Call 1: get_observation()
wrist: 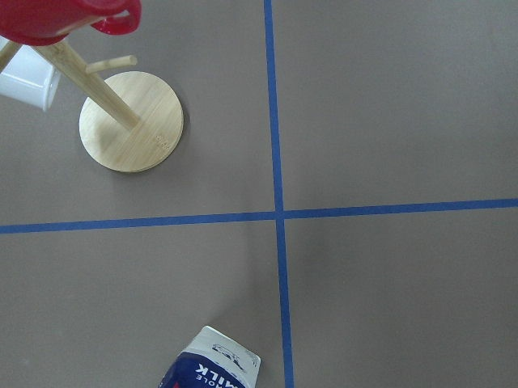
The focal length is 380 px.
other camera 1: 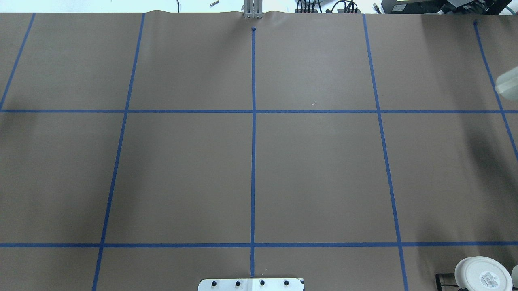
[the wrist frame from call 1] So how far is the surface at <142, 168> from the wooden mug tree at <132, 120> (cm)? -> 5.7 cm
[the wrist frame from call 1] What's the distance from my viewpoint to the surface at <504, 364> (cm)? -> 41.4 cm
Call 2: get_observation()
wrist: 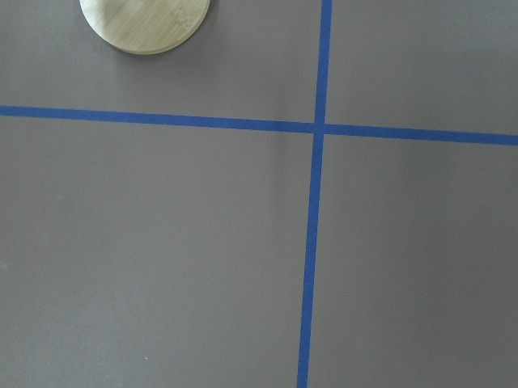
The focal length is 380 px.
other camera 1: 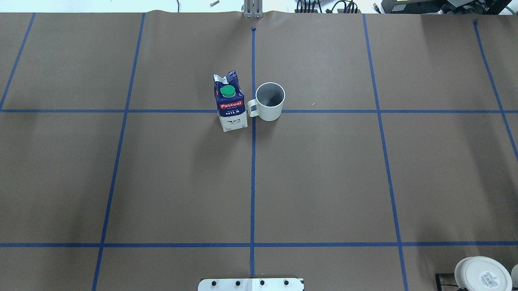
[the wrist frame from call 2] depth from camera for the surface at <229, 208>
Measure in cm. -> 36.4 cm
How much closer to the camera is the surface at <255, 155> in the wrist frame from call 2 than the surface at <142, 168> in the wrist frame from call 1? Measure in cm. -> 8.4 cm
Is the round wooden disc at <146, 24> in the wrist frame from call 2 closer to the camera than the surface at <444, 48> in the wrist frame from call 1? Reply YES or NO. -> YES
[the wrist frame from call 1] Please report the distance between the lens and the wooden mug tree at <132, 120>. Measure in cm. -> 44.1 cm
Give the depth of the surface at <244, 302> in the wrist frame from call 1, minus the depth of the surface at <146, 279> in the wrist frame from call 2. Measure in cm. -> 6.6 cm
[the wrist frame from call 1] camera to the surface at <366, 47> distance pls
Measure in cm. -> 47.3 cm
